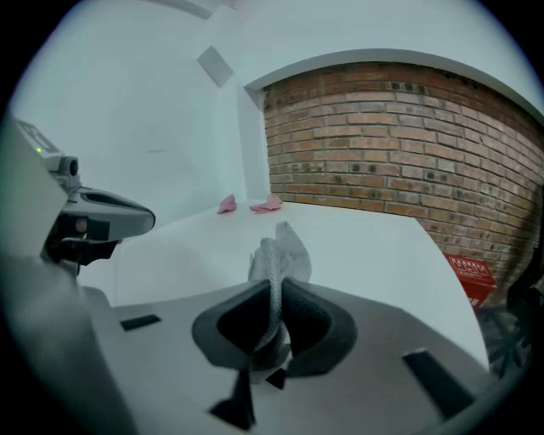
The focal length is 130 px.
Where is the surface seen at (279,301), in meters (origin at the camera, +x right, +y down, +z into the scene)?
(0.002, 0.069, 0.094)

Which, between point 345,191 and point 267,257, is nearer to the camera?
point 267,257

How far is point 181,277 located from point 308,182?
0.68m

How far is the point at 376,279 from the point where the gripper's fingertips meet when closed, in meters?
0.15

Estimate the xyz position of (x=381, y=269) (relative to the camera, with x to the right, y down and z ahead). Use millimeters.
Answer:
(158, 80, 156)

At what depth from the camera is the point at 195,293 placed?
0.474 feet

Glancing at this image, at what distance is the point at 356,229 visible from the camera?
0.920 feet

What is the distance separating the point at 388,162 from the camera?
44.3 centimetres

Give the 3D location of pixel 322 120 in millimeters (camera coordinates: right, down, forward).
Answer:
(225, -484, 530)

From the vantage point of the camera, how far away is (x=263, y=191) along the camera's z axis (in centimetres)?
80.7

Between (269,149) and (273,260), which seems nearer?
(273,260)

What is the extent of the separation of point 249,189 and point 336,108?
0.62 m

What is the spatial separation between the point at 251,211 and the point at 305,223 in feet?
0.75

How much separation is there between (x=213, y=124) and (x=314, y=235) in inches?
30.47

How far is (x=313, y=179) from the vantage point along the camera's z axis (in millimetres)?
664

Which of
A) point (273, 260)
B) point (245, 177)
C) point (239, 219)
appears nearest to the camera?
point (273, 260)

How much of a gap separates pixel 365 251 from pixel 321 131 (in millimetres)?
607

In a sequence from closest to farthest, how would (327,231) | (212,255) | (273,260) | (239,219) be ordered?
1. (273,260)
2. (212,255)
3. (327,231)
4. (239,219)

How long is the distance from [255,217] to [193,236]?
19.2 centimetres

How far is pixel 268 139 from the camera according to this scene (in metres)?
0.72

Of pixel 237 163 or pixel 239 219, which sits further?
pixel 237 163

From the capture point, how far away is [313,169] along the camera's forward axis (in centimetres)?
64.5

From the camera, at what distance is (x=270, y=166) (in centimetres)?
77.4

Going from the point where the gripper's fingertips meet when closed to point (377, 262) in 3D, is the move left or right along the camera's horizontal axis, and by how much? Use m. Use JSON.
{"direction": "right", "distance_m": 0.172}

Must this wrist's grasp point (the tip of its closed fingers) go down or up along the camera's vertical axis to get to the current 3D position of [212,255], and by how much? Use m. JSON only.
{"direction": "down", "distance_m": 0.022}

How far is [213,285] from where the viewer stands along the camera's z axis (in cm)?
16.0

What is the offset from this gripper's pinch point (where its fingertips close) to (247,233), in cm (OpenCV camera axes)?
(-6.6, -1.3, 20.4)
